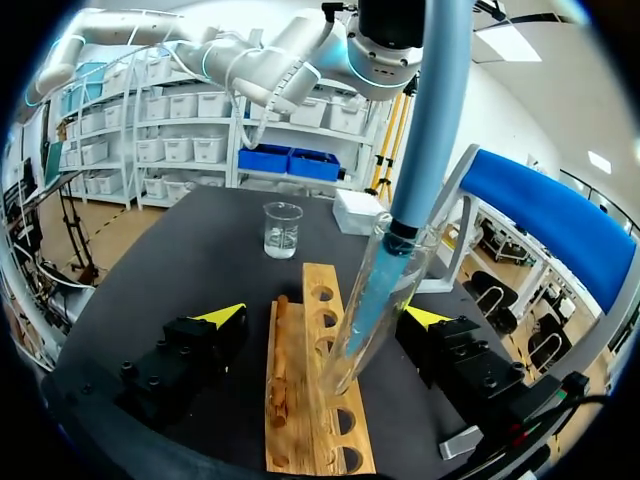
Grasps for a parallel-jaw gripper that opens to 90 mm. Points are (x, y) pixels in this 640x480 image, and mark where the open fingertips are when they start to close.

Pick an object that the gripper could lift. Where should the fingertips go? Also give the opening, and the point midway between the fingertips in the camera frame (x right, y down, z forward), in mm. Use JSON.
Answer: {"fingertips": [[256, 222], [306, 228]], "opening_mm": 87, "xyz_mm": [-74, -14, 359]}

